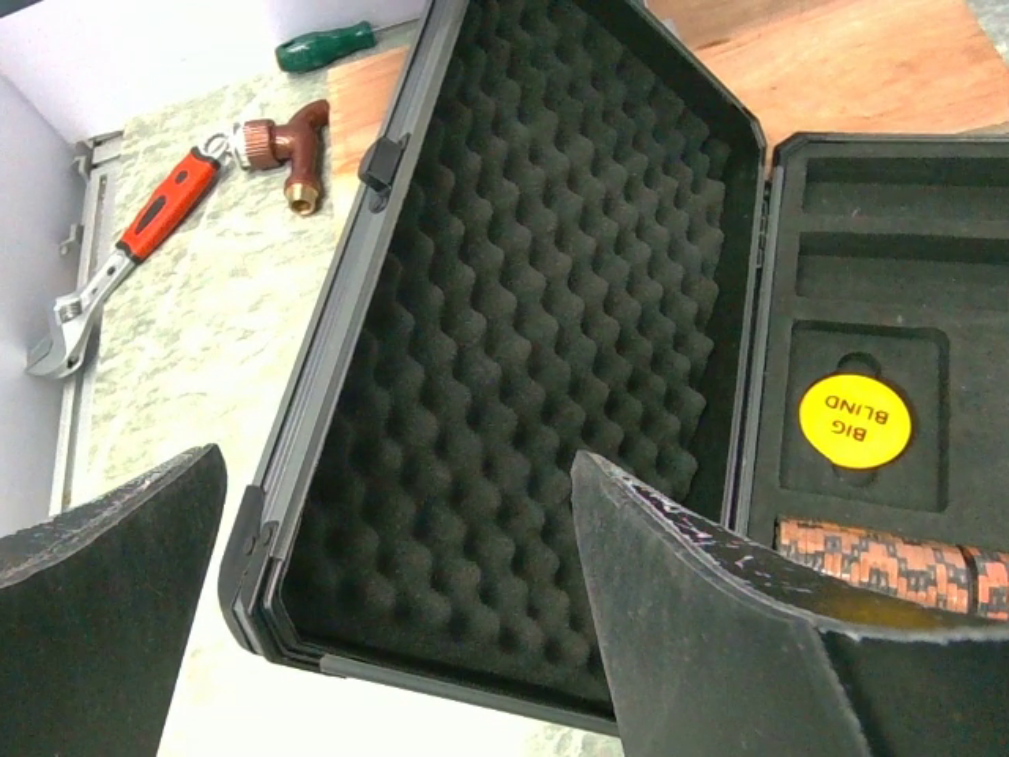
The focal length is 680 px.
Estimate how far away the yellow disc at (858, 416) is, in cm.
34.7
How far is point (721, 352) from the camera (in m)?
0.34
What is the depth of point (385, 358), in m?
0.24
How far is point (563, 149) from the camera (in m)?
0.32
